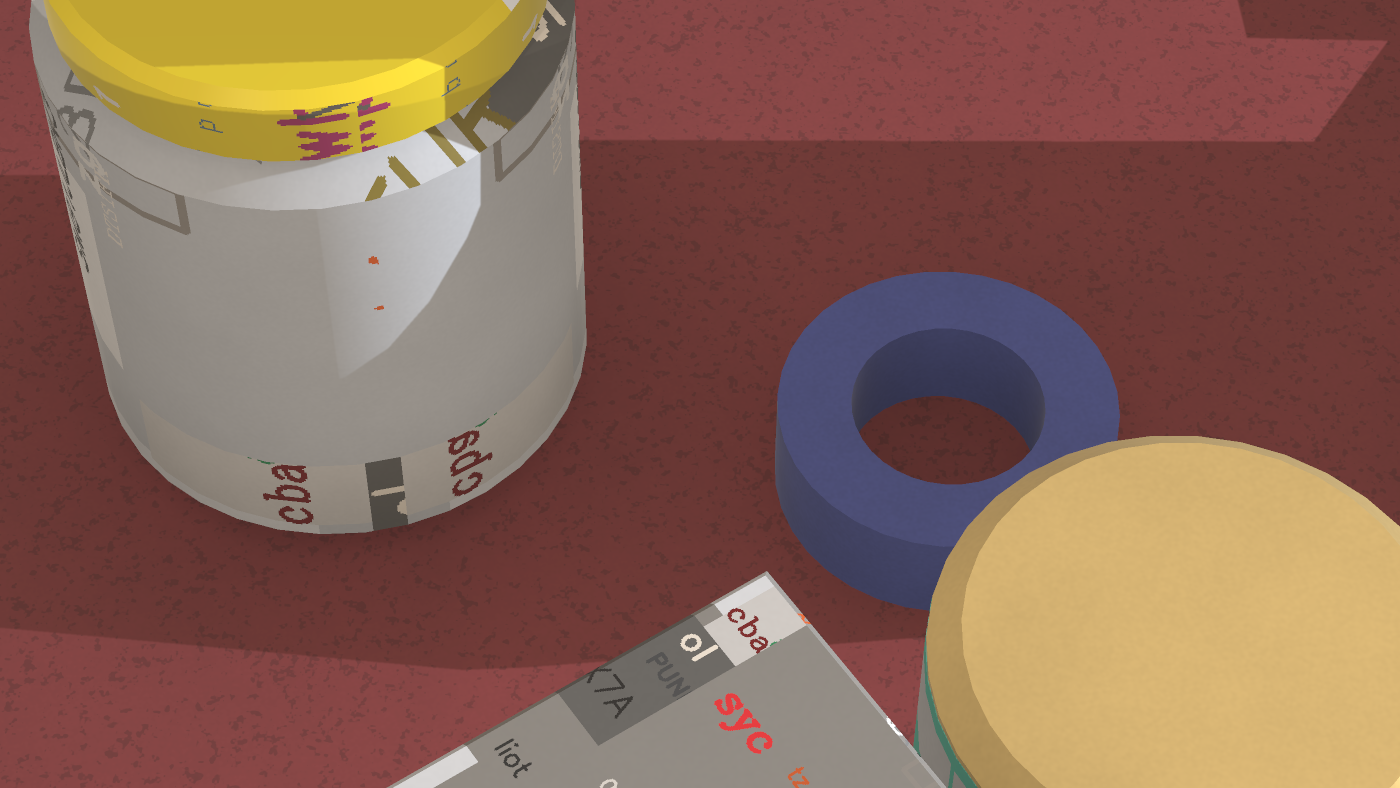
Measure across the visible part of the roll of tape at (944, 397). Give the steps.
True size ≈ 5.8 cm
Edges: (795, 534), (1049, 303)
Apparent size = √((1049 − 795)² + (534 − 303)²) = 343 px
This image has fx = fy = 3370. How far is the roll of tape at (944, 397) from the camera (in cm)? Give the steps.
Depth = focal length × true size / apparent size = 3370 × 5.8 / 343 = 57.0 cm
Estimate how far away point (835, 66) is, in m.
0.62
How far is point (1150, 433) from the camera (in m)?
0.57
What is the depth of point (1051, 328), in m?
0.56
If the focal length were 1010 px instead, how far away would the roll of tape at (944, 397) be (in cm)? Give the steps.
Depth = focal length × true size / apparent size = 1010 × 5.8 / 343 = 17.1 cm
